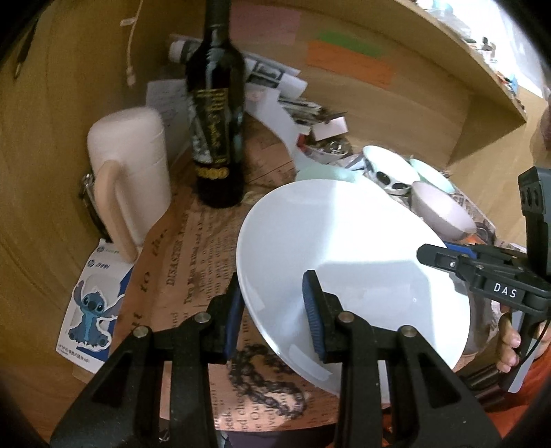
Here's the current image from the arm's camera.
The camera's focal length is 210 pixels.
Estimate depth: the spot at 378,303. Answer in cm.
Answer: 13.5cm
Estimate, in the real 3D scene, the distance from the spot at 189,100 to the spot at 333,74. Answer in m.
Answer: 0.333m
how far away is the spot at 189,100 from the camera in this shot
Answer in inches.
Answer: 7.5in
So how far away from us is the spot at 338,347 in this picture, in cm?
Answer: 6.5cm
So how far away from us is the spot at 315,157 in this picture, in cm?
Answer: 39.4cm
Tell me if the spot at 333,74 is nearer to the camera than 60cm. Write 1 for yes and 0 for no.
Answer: 1
